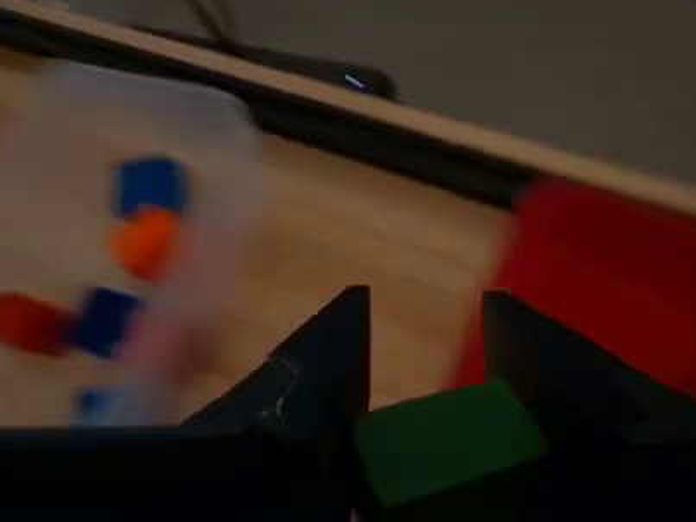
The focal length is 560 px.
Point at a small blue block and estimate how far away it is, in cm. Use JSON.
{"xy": [152, 184], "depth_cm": 30.0}
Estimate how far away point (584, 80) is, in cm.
125.6
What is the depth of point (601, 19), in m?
1.315
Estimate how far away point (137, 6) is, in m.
1.594
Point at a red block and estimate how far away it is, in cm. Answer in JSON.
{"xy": [21, 322], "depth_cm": 26.9}
